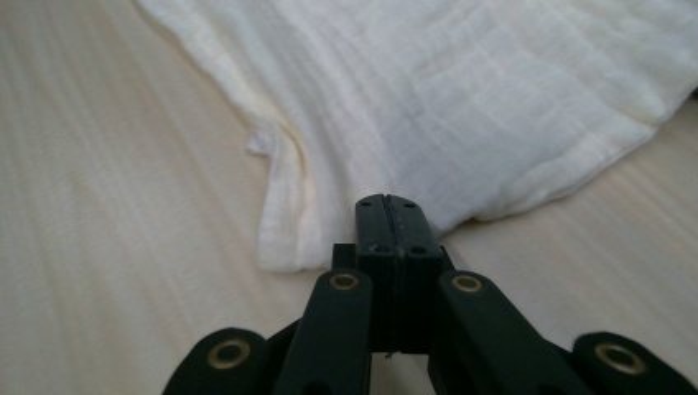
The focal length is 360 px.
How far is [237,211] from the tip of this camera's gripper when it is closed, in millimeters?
47

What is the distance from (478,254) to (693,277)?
6.6cm

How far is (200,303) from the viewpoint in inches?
4.32

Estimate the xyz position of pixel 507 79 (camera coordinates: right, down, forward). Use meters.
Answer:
(0.063, -0.047, 0.141)

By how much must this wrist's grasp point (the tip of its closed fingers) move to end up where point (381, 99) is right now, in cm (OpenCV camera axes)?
(0.2, -4.0, 1.1)

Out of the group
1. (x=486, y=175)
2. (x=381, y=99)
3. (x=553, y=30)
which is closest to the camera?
(x=486, y=175)

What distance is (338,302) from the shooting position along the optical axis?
0.063 meters

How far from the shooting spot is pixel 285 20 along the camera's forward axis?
5.96 inches

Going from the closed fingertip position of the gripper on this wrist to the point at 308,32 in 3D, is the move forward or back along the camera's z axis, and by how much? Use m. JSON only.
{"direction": "forward", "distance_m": 0.036}

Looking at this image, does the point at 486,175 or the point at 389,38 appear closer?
the point at 486,175

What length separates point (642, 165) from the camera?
0.122m

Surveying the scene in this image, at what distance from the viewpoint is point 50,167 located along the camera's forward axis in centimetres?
13.1

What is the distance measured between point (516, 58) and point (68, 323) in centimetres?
18.5

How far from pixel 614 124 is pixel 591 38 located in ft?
0.136

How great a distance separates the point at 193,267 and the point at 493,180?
0.095 meters

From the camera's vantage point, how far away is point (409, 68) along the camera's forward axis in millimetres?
139

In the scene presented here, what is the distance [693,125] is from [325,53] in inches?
5.38

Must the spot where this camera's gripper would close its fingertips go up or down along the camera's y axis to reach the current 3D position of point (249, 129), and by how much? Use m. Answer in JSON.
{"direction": "up", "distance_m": 0.032}

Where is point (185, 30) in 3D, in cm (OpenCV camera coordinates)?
(-7.0, -7.2, 15.3)

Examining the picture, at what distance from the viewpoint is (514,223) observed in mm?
116

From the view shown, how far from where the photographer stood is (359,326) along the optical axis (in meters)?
0.058

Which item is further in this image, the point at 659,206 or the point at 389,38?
the point at 389,38

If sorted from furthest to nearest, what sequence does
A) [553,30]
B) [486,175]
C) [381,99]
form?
[553,30] > [381,99] > [486,175]

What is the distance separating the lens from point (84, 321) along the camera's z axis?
109 mm

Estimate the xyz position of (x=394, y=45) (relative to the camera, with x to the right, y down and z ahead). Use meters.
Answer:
(0.019, -0.062, 0.146)

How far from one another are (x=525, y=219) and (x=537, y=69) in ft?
0.217

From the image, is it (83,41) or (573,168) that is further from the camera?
(83,41)
